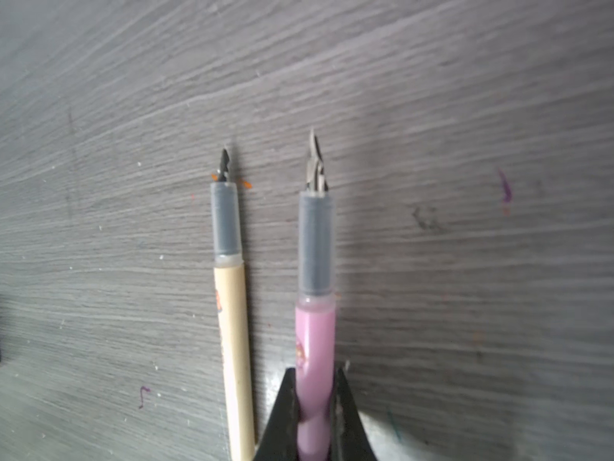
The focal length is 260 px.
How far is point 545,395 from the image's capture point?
0.230 ft

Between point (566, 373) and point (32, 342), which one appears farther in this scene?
point (32, 342)

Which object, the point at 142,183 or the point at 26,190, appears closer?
the point at 142,183

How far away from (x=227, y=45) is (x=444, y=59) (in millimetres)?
84

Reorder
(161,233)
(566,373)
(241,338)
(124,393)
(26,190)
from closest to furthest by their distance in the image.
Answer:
(566,373), (241,338), (161,233), (124,393), (26,190)

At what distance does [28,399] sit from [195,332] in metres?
0.212

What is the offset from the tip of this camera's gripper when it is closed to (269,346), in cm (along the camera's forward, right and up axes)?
(1.4, -1.8, 0.6)

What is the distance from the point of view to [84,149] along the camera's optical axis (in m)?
0.157

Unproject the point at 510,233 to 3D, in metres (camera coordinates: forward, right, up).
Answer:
(0.071, 0.058, -0.001)

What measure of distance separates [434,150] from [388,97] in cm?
2.2

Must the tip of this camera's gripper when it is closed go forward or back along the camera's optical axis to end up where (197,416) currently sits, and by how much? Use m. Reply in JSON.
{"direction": "forward", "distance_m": 0.037}

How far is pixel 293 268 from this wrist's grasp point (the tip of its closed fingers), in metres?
0.039

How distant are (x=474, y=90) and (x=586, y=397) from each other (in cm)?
8.4

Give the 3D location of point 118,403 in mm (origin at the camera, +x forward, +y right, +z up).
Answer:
(160, -115, -99)

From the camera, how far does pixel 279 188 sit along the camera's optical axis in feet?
0.333

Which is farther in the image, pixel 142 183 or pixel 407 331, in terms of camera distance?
pixel 142 183

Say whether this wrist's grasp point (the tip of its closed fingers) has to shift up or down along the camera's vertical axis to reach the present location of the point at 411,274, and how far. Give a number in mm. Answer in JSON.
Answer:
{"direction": "up", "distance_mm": 38}

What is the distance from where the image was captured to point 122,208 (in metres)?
0.145

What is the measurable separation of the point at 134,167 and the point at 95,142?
3.7cm

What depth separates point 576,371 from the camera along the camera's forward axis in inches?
2.63

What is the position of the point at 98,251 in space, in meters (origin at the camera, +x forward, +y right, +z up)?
(0.158, -0.124, -0.012)

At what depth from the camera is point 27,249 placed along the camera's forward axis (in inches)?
7.76

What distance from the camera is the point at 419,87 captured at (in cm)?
7.9

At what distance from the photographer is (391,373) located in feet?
0.289

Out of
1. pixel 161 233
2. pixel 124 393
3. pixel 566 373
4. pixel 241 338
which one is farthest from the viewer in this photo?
pixel 124 393

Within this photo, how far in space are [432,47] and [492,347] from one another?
86 millimetres

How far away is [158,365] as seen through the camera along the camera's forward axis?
0.464 ft
